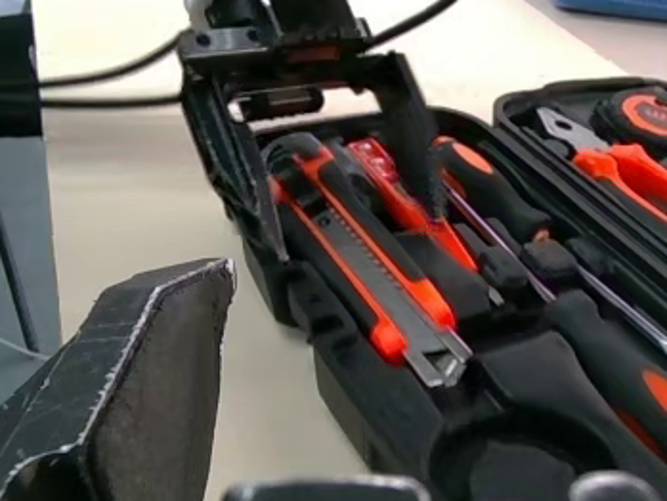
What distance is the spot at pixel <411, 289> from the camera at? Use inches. 10.6
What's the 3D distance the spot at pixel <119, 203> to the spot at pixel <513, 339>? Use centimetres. 18.8
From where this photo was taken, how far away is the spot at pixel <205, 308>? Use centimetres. 9.4
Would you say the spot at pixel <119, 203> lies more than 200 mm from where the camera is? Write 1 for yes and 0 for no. 1
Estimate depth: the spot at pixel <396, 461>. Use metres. 0.214
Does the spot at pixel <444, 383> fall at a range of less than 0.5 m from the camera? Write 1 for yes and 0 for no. 1
